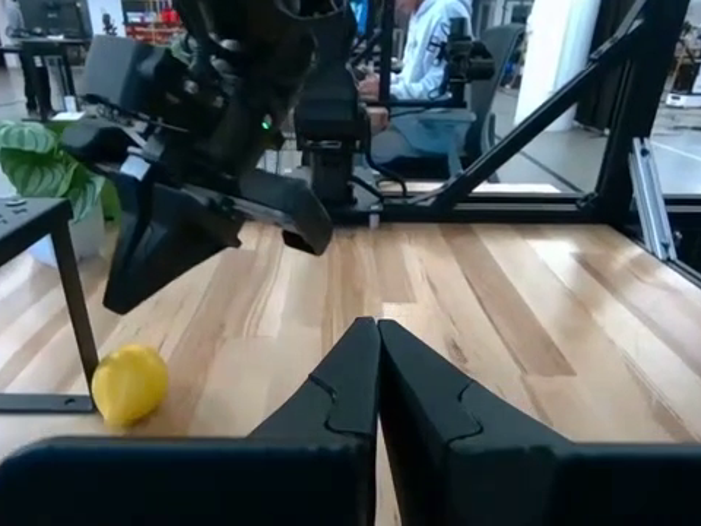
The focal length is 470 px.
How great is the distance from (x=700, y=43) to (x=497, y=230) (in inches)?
177.30

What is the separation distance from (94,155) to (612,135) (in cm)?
59.4

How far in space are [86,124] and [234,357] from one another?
19.0 centimetres

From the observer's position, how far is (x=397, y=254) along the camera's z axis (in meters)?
0.542

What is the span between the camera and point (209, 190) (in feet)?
0.876

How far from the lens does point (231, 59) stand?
267 millimetres

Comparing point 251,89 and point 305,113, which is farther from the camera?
point 305,113

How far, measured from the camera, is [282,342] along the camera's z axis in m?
0.380

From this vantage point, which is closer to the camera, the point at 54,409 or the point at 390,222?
the point at 54,409

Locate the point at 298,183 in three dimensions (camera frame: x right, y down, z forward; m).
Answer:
(-0.026, -0.040, 0.237)

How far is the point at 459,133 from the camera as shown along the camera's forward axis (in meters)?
1.785

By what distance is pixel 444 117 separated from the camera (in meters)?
1.765

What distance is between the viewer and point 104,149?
291mm

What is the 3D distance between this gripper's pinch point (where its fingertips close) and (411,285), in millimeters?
370

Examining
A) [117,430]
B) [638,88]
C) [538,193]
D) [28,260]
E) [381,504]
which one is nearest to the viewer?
[381,504]

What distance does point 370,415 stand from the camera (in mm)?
64

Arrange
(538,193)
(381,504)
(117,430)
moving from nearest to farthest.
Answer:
(381,504)
(117,430)
(538,193)

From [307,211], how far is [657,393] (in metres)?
0.284

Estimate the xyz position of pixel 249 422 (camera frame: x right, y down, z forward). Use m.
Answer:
(-0.065, 0.102, 0.298)

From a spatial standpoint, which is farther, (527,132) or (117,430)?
(527,132)

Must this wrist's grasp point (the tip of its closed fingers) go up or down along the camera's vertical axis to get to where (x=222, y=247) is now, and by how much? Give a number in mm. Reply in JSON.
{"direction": "up", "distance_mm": 30}

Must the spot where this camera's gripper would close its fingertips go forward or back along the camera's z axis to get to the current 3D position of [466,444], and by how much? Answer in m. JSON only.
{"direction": "back", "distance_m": 0.054}

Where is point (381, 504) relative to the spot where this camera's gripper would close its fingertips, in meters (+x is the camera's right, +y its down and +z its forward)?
(0.010, 0.108, 0.140)

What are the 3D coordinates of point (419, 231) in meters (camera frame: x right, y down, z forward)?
(0.088, -0.040, 0.612)

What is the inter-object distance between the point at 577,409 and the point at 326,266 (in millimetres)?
275

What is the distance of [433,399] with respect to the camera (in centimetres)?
6.8

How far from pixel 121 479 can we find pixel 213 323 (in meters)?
0.383
